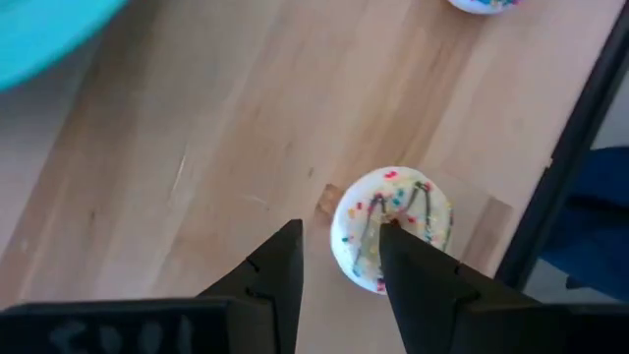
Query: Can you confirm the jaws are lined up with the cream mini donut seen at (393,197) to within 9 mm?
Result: No.
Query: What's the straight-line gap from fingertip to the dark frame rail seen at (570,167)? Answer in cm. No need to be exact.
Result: 12
